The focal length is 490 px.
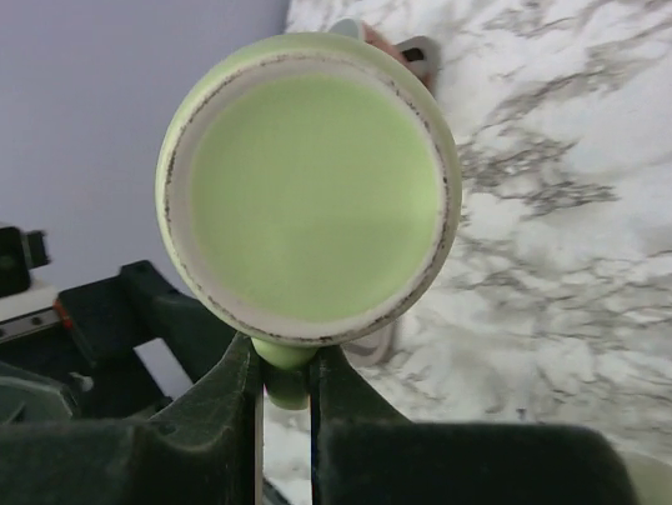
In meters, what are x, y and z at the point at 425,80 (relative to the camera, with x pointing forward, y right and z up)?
(0.508, 0.091, 0.175)

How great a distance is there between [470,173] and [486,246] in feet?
0.239

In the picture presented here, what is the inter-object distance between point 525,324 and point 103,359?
0.302 m

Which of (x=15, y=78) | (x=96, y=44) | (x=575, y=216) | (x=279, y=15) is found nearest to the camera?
(x=575, y=216)

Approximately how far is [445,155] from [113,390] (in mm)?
255

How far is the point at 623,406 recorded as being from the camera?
320 mm

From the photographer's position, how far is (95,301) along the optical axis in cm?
28.8

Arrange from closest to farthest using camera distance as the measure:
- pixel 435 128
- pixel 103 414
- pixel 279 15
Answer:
pixel 435 128 → pixel 103 414 → pixel 279 15

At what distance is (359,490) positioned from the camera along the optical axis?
0.032 m

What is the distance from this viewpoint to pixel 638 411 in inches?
12.35

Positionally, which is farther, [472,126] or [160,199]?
[472,126]

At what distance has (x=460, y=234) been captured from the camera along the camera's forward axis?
450 millimetres

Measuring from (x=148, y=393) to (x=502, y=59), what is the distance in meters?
0.399

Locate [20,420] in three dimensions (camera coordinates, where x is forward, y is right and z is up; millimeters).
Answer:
(189, -128, -68)

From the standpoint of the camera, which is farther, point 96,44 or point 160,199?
point 96,44

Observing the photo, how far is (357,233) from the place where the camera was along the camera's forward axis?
92 mm

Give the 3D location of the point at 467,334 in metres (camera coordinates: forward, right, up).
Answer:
(0.423, 0.113, -0.070)

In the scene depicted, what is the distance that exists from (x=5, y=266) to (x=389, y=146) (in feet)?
0.908

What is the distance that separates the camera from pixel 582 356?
346 mm

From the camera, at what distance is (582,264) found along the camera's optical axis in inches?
14.12

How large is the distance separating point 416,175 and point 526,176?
35.0 cm

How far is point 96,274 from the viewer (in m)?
0.703

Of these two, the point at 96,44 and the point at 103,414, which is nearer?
the point at 103,414
